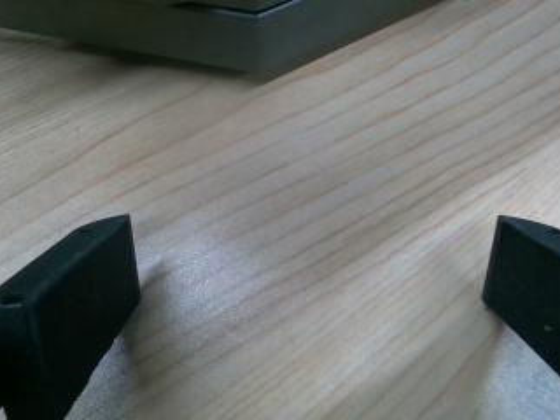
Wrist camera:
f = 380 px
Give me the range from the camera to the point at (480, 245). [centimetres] It's about 10.6 cm away.
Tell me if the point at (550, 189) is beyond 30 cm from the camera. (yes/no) no
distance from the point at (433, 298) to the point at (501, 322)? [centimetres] Around 1.6 cm, point to point.
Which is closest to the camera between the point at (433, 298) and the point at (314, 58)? Should be the point at (433, 298).
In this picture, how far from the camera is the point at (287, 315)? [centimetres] About 9.6 cm from the camera.
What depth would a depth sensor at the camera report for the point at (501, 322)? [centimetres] The camera is 9.4 cm from the point at (501, 322).
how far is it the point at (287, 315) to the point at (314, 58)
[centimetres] It's about 9.3 cm.
